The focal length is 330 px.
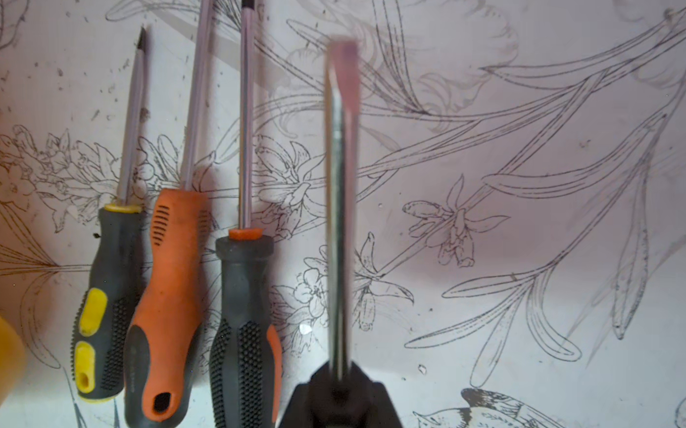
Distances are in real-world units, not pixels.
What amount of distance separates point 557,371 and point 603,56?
5.27 inches

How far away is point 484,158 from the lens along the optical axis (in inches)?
5.83

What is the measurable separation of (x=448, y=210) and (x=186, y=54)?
0.446 ft

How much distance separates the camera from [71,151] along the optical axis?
0.512 ft

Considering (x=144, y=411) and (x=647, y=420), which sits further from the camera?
(x=647, y=420)

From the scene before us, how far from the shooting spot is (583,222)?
5.89 inches

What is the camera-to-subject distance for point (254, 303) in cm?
13.8

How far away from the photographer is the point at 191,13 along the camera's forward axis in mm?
147

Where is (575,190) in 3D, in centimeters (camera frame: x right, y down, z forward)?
(10.3, -1.0, 14.8)

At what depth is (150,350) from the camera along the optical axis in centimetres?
13.3

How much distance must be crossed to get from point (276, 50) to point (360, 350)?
5.37 inches

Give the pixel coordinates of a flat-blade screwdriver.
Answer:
(339, 171)

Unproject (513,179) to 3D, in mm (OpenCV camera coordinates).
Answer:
(76, -14, 149)

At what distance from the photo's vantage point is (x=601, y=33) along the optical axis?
141 mm

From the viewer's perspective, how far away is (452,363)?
0.525 feet

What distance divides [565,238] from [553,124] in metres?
0.048
